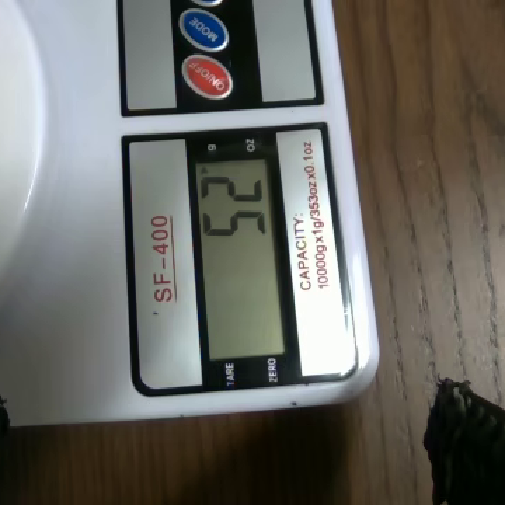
**Question:** Would the tool's pointing direction hit within 37 mm of the blue button @ (204,28)?
**Answer:** no

**Question:** In the gripper frame, how far must I translate up or down so I'm aligned with the scale display @ (237,230)? Give it in millimeters. Just the number. Positive means down.
**Answer:** -25

**Question:** Lateral offset, tool tip to the scale display @ (237,230)? Give it in millimeters. Just the number. Use signs: + is left.
**Answer:** -5

**Question:** Estimate how much forward motion is left before the fingertips come level with the blue button @ (204,28). Give it in millimeters. Just the number.
**Answer:** 74

**Question:** Looking down the gripper's axis, how far ahead of the tips is the scale display @ (237,230)? Give it in millimeters. Just the number.
**Answer:** 39

